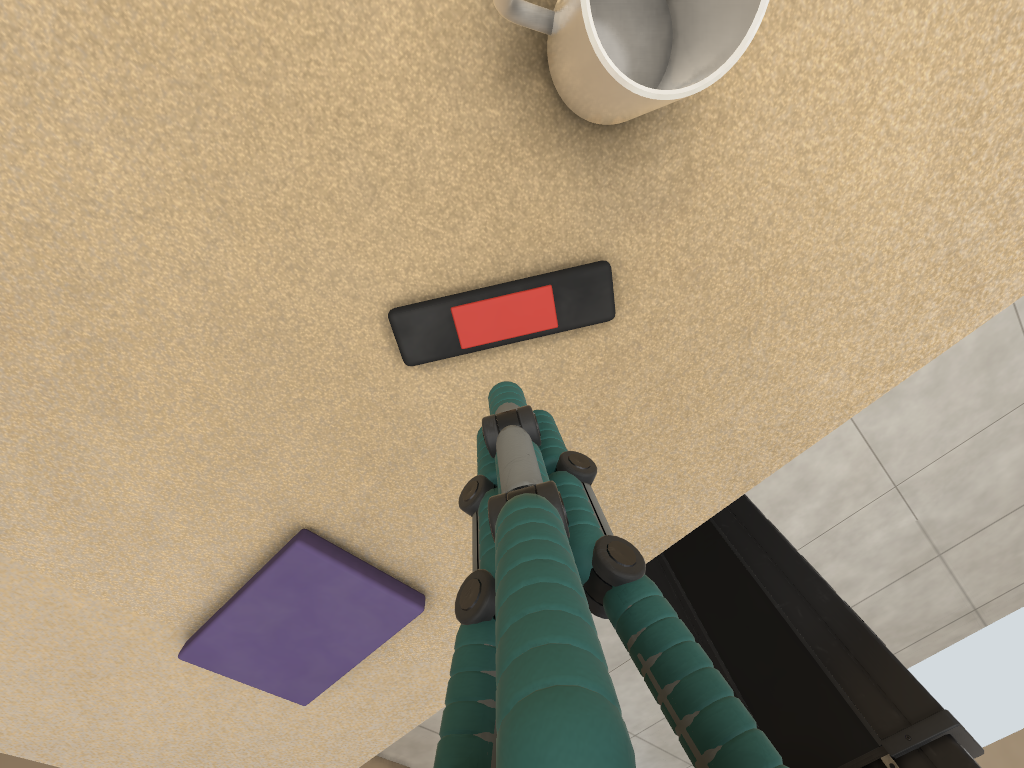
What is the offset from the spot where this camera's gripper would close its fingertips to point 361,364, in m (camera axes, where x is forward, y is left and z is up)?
(0.164, 0.127, 0.037)

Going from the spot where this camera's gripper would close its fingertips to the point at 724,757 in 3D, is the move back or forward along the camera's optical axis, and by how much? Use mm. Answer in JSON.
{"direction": "back", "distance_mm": 97}

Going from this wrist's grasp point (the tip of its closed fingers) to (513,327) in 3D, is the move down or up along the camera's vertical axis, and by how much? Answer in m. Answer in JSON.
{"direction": "up", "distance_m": 0.065}

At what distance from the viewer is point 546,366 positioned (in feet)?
1.170

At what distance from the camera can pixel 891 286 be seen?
14.08 inches

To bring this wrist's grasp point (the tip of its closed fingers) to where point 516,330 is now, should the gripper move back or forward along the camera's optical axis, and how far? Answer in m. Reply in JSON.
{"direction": "forward", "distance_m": 0.147}

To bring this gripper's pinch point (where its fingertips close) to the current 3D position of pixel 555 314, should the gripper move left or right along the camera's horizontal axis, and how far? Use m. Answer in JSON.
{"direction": "right", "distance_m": 0.033}

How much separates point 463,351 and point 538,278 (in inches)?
3.27

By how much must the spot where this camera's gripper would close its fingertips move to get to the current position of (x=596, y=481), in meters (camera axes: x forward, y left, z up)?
(0.242, -0.086, -0.080)

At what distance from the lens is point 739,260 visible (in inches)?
13.15

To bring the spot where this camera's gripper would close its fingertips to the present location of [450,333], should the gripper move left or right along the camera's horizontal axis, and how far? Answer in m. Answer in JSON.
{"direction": "left", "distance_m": 0.050}

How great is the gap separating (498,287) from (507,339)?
42mm

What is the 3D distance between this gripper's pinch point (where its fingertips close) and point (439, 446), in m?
0.220

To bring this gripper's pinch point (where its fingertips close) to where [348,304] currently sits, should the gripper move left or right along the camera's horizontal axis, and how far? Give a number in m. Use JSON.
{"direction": "left", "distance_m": 0.130}

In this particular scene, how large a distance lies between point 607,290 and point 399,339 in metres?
0.169

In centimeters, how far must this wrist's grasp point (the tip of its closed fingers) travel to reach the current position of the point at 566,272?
17.9

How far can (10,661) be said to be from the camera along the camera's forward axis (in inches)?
17.30

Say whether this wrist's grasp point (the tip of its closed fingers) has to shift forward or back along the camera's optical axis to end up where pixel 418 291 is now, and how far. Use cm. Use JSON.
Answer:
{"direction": "forward", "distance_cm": 14.4}

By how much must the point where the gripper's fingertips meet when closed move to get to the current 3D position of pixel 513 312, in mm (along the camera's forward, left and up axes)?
(141, 0, 76)

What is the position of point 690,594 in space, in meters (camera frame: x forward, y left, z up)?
(0.741, -0.327, -0.385)
